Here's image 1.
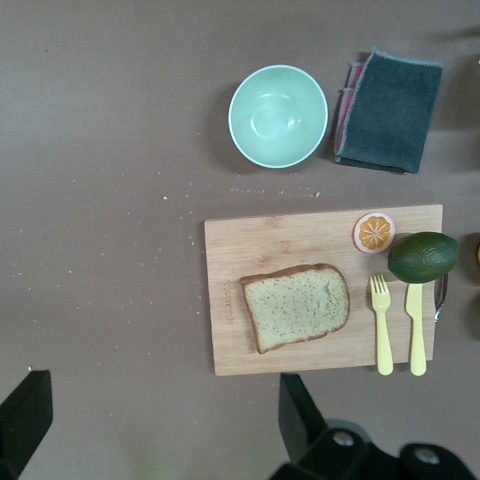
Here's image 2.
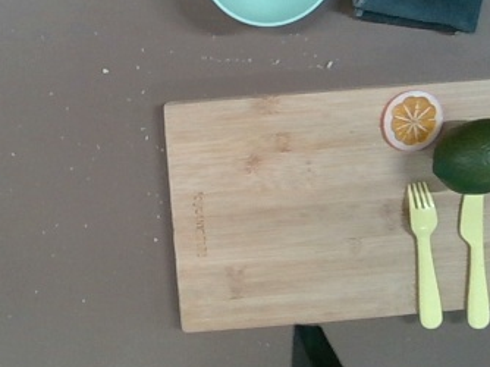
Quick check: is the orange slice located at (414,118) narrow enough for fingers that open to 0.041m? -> no
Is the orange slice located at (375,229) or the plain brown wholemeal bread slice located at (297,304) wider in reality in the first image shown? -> plain brown wholemeal bread slice
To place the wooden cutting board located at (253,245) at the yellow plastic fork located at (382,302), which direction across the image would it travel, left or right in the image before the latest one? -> right
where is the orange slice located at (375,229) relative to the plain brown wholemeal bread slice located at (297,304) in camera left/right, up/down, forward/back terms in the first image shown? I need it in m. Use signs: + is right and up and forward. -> [+0.105, +0.105, -0.012]
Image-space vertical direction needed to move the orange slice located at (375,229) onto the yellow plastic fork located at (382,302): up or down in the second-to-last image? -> down
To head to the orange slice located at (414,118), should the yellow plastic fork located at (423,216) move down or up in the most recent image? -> up
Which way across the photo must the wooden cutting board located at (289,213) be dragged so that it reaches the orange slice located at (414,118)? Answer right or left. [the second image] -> right
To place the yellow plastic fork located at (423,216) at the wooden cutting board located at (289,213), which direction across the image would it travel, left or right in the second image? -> left
